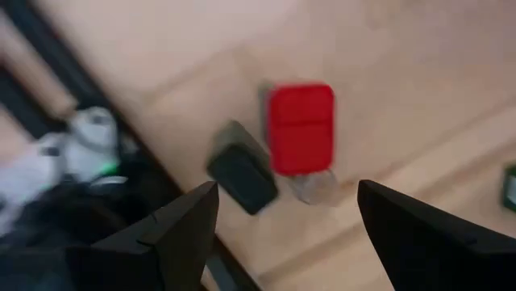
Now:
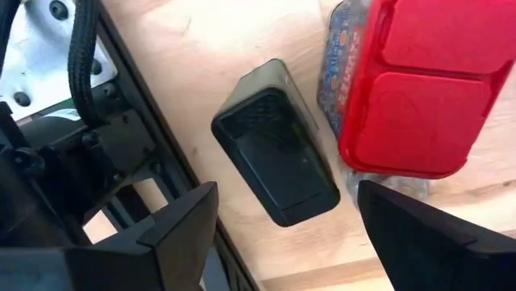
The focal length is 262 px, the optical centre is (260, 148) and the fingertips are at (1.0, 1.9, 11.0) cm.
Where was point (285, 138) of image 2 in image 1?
[244, 167]
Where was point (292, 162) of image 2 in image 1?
[249, 176]
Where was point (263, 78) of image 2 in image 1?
[226, 137]
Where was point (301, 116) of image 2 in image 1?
[249, 151]
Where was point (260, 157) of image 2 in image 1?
[234, 179]
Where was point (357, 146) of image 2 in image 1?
[281, 162]
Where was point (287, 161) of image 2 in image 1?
[247, 176]
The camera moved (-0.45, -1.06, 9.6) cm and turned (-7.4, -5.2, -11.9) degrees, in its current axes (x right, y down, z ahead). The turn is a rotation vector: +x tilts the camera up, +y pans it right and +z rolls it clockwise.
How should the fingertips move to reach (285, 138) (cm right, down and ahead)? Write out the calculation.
Same point in image 1: (244, 167)
Lens distortion: small
With the camera's turn undone = (244, 167) rotated by (7.4, 5.2, 11.9) degrees = (268, 132)
Shift in x = 268 - 285 = -17 px
Pixels from centre = 268 - 260 = 8 px
Depth = (focal length * move right - pixels from centre * move ahead) / shift = (262 * (-0.45) - 8 * 9.6) / (-17) = (-117.9 - 76.8) / (-17) = -194.7 / (-17) = 11.5 cm
Right of the camera = (x - centre x) * depth / focal length = (285 - 260) * 11.5 / 262 = 1.1 cm
Down from the camera = (y - centre y) * depth / focal length = (138 - 148) * 11.5 / 262 = -0.4 cm
Offset = (right, down, depth) - fingertips = (1.1, -0.4, 11.5) - (1.0, 1.9, 11.0) = (0.1, -2.3, 0.5) cm
Between the fingers? no
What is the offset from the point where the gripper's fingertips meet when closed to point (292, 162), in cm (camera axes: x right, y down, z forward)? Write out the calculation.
Same point in image 1: (249, 176)
Lens distortion: small
With the camera's turn undone = (249, 176) rotated by (7.4, 5.2, 11.9) degrees = (271, 142)
Shift in x = 271 - 292 = -21 px
Pixels from centre = 271 - 260 = 11 px
Depth = (focal length * move right - pixels from centre * move ahead) / shift = (262 * (-0.45) - 11 * 9.6) / (-21) = (-117.9 - 105.6) / (-21) = -223.5 / (-21) = 10.6 cm
Right of the camera = (x - centre x) * depth / focal length = (292 - 260) * 10.6 / 262 = 1.3 cm
Down from the camera = (y - centre y) * depth / focal length = (162 - 148) * 10.6 / 262 = 0.6 cm
Offset = (right, down, depth) - fingertips = (1.3, 0.6, 10.6) - (1.0, 1.9, 11.0) = (0.3, -1.3, -0.4) cm
Between the fingers? maybe
